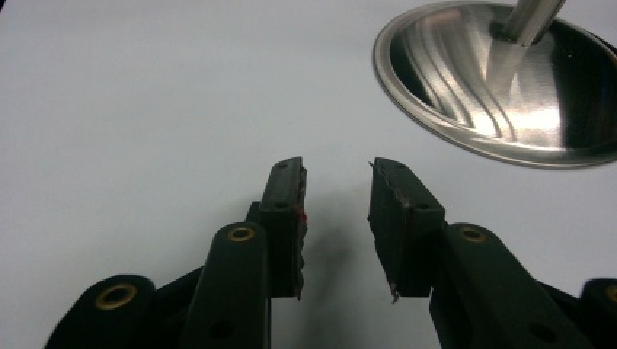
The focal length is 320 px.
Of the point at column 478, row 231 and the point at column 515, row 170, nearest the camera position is the point at column 478, row 231.
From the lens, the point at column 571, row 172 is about 5.4 inches away.
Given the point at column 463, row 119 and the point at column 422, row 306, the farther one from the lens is the point at column 463, row 119.
